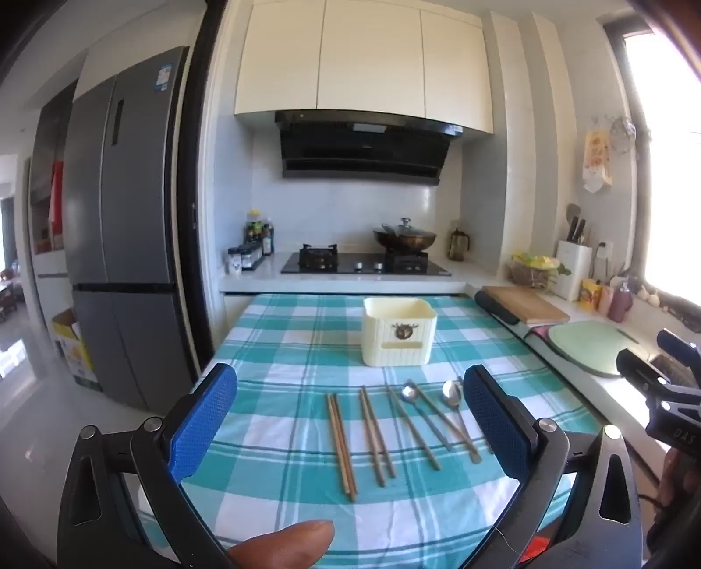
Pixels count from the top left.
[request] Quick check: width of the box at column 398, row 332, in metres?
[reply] 0.17m
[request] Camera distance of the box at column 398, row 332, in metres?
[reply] 0.58m
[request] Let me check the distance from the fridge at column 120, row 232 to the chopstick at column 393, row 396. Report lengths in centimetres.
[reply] 121cm
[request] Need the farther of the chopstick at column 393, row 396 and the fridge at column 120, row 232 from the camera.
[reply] The fridge
